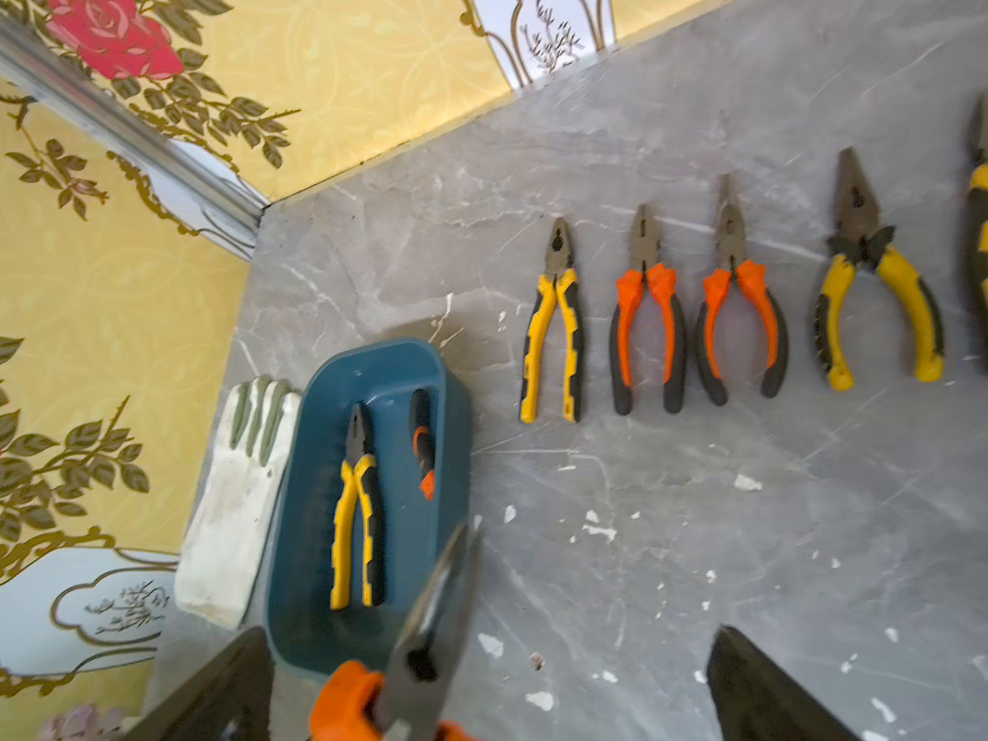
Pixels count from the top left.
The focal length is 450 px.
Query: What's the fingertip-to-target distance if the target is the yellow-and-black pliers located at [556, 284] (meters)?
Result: 0.322
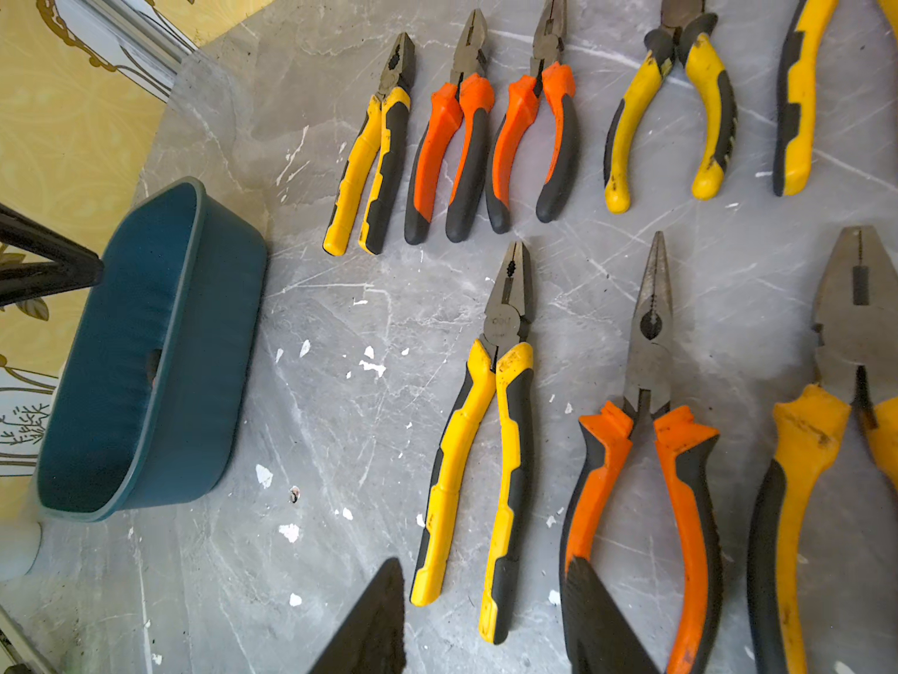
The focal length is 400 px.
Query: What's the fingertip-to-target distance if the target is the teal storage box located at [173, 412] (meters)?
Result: 0.264
